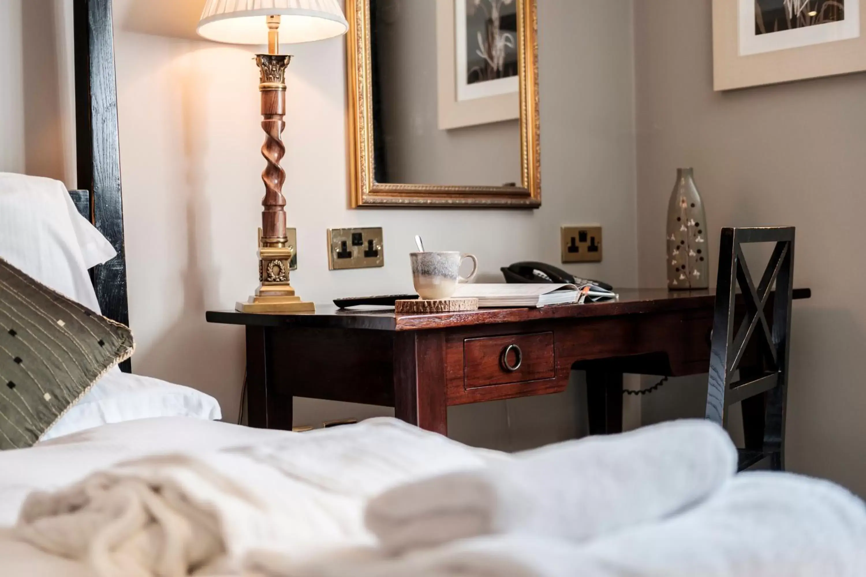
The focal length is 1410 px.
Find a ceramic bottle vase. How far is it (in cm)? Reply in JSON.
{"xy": [687, 236], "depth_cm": 340.9}
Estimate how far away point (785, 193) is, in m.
3.49
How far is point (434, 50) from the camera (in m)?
3.34
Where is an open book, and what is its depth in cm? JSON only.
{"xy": [530, 293], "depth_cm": 270.2}
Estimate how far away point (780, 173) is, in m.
3.51
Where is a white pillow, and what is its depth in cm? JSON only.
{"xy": [132, 403], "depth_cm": 235.3}
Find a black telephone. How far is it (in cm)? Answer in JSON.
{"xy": [545, 275], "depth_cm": 321.0}
